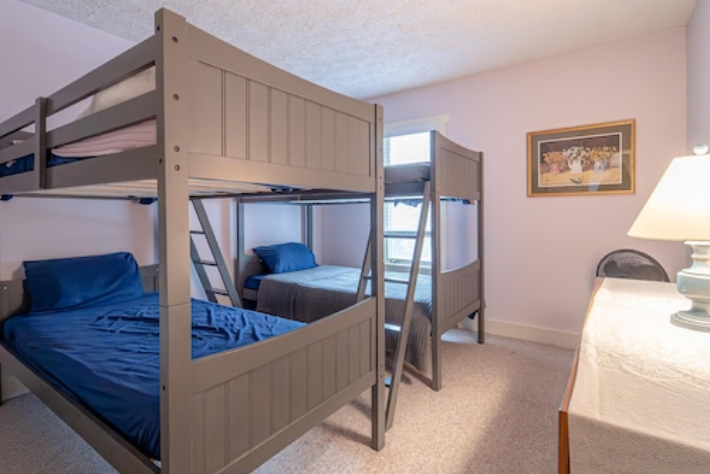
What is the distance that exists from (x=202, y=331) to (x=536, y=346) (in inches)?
108

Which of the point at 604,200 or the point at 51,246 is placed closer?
the point at 51,246

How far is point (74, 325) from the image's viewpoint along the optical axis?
2.00m

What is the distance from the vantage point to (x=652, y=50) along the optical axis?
280 centimetres

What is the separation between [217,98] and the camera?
3.45 feet

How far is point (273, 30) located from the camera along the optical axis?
2609 mm

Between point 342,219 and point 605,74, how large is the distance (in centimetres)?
294

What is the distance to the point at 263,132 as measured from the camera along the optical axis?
1.21m

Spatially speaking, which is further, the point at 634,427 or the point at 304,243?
the point at 304,243

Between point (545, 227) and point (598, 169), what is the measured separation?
2.03 feet

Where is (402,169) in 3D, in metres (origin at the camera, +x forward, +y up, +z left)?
(2.53, 0.48, -0.33)

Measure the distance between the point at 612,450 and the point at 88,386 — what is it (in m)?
1.70

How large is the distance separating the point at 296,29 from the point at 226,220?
6.12ft

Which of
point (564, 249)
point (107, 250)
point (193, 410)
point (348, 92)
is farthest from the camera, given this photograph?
point (348, 92)

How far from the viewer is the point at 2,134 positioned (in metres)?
1.92

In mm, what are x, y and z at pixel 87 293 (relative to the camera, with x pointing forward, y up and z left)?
(2408, -375, 1823)

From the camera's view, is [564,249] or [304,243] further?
[304,243]

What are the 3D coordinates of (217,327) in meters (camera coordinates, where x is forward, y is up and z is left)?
(1.98, -0.49, 0.75)

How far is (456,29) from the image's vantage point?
2617 millimetres

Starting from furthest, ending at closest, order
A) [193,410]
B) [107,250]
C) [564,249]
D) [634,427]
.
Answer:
[564,249] → [107,250] → [193,410] → [634,427]

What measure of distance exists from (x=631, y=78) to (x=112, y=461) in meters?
3.98

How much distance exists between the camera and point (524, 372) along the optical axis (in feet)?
9.02

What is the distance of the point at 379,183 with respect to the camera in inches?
72.8
